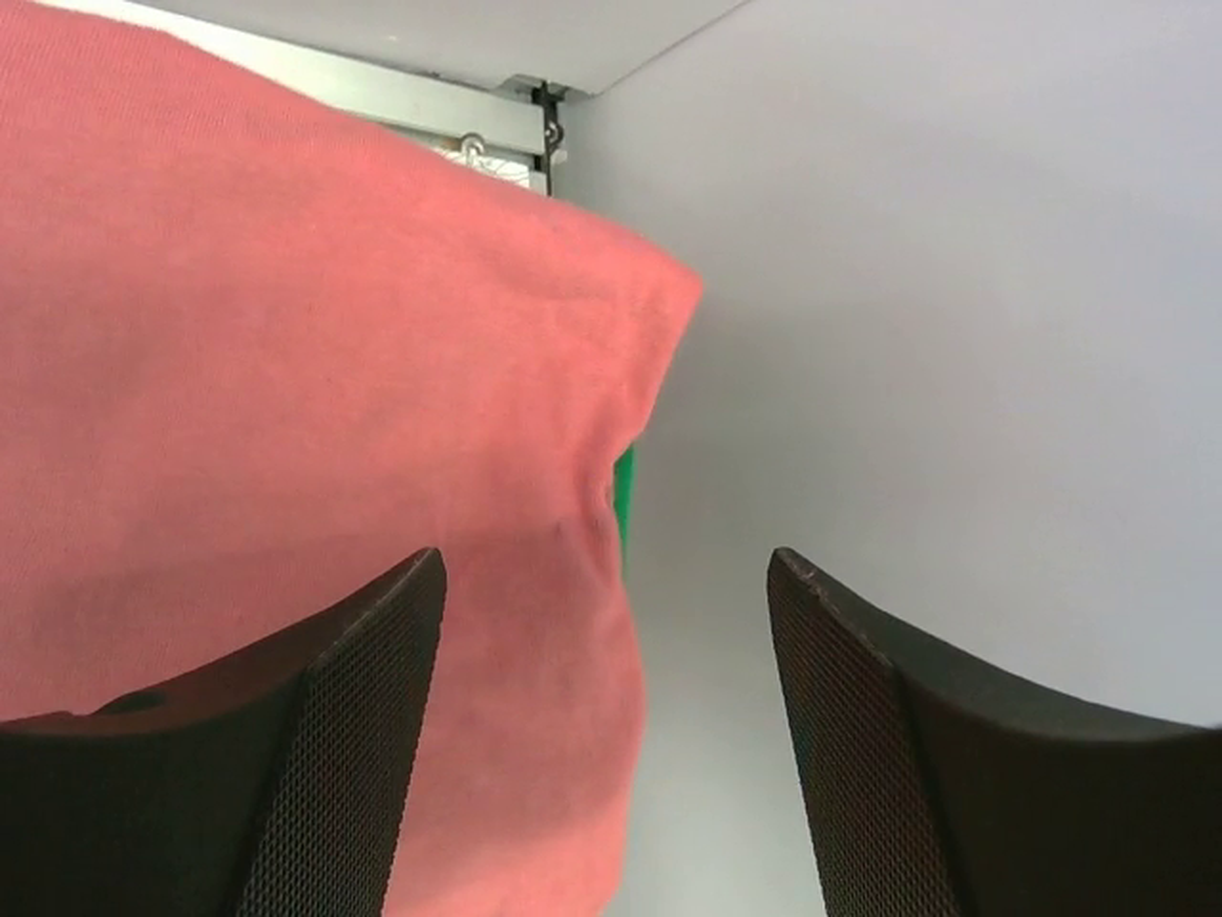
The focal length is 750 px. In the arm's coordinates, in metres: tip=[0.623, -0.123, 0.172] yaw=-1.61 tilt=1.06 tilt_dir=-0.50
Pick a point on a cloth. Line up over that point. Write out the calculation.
Cloth: at (308, 352)
Going straight down, the gripper lands at: (504, 549)
Offset right in the image ≈ -0.045 m
Offset up in the image ≈ 0.042 m
Image right, in the arm's axes = (cos(yaw), sin(yaw)) = (cos(-1.61), sin(-1.61)) = (-0.039, -0.999)
Image up, in the arm's axes = (-sin(yaw), cos(yaw)) = (0.999, -0.039)
Move = offset right * image right + offset up * image up = -0.045 * (-0.039, -0.999) + 0.042 * (0.999, -0.039) = (0.044, 0.043) m
Goal = tip + move = (0.623, -0.123) + (0.044, 0.043) = (0.667, -0.080) m
Length of the move = sqrt(0.044^2 + 0.043^2) = 0.062 m
Already lined up (within 0.02 m)? 0.062 >= 0.02, so no
